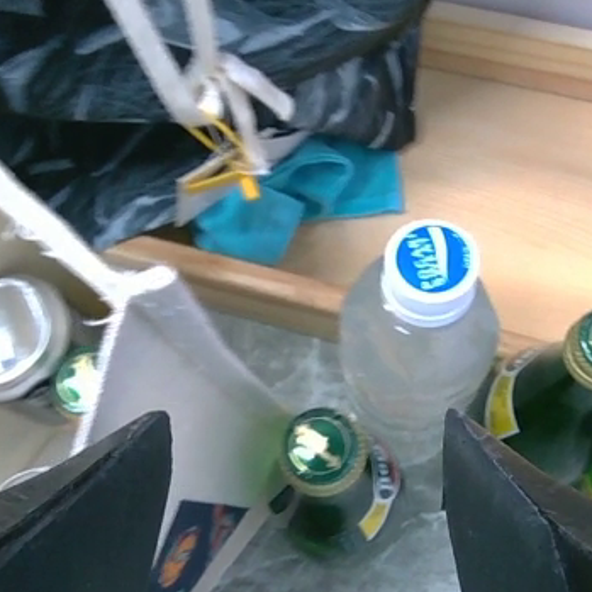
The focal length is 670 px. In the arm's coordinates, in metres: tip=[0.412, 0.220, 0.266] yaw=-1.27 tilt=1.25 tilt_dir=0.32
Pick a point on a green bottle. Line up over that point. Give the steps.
Green bottle: at (548, 399)
Going straight down, the gripper lands at: (328, 481)
Offset right in the image ≈ 0.084 m
Offset up in the image ≈ 0.040 m
Image right, in the arm's axes = (cos(yaw), sin(yaw)) = (cos(-1.27), sin(-1.27)) = (0.296, -0.955)
Image up, in the arm's axes = (-sin(yaw), cos(yaw)) = (0.955, 0.296)
Move = offset right × image right + offset up × image up = 0.084 × (0.296, -0.955) + 0.040 × (0.955, 0.296) = (0.063, -0.068) m
New position = tip + move = (0.412, 0.220) + (0.063, -0.068) = (0.475, 0.152) m
Length of the move = √(0.063² + (-0.068)²) = 0.093 m
Lined up to begin with (within 0.02 m)? 0.093 ≥ 0.02, so no
